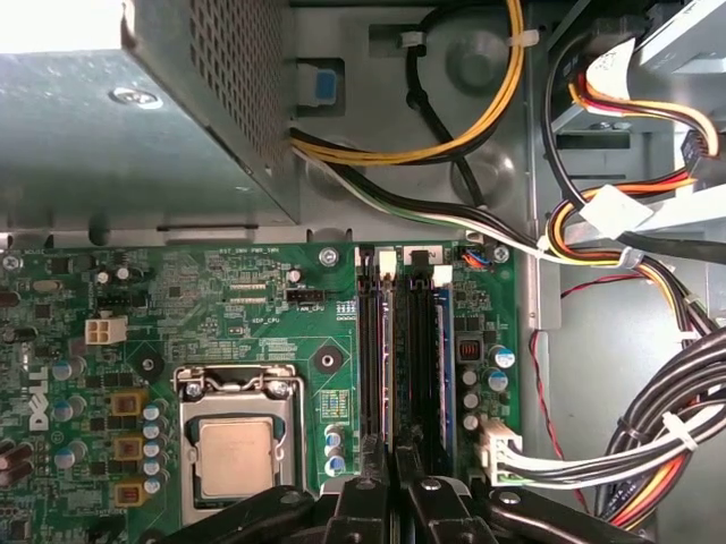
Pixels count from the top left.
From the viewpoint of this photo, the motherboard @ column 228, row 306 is 18.8 cm away.
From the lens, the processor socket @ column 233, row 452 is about 18.1 cm away.
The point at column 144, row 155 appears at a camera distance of 8.9 cm.
